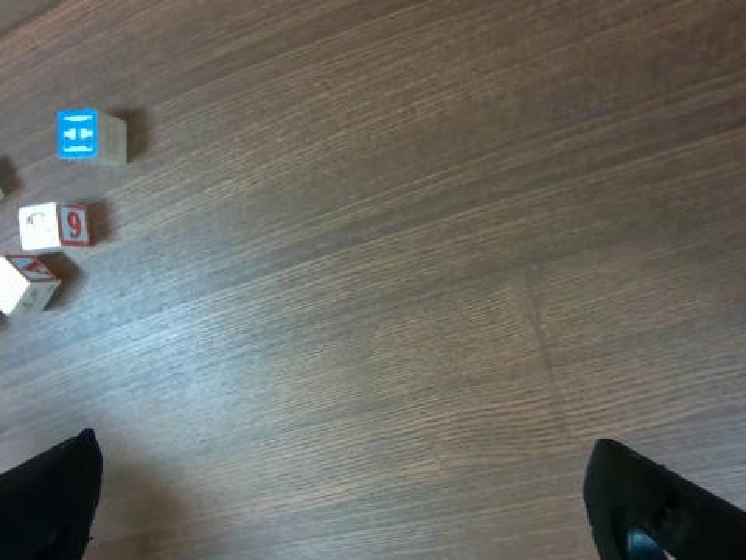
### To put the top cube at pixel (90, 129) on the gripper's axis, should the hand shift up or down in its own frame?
up

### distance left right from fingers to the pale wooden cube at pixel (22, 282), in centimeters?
left by 21.5

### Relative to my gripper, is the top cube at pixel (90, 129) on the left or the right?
left

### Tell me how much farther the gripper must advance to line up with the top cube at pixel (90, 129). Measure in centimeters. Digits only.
25.5

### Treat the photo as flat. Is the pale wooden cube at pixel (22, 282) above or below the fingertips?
above

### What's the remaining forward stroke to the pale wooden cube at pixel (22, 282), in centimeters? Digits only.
22.9

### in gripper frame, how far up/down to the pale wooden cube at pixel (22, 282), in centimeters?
down by 6.9

